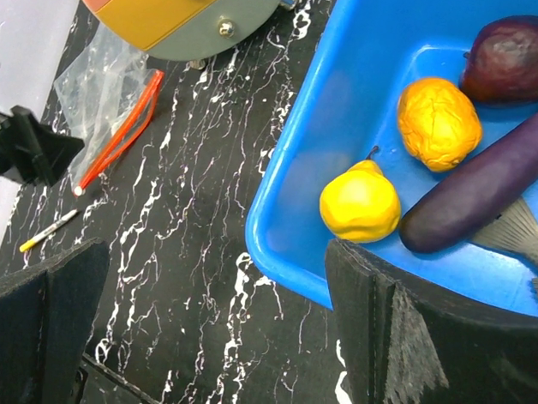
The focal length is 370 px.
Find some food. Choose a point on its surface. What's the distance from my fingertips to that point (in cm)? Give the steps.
Where the fingertips would meet: pixel (215, 244), depth ≈ 14.9 cm
Food: pixel (439, 123), depth ≈ 30.9 cm
Ahead = object depth − fingertip depth = 30.9 − 14.9 = 16.0 cm
Right of the fingertips ≈ 17.8 cm
Down from the fingertips ≈ -8.3 cm
Straight-line distance = √(ahead² + right² + down²) = √(16.0² + 17.8² + (-8.3)²) = 25.3 cm
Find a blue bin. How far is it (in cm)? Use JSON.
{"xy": [397, 37], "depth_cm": 36.8}
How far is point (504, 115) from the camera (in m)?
0.332
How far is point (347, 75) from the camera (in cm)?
33.1
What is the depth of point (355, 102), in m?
0.353
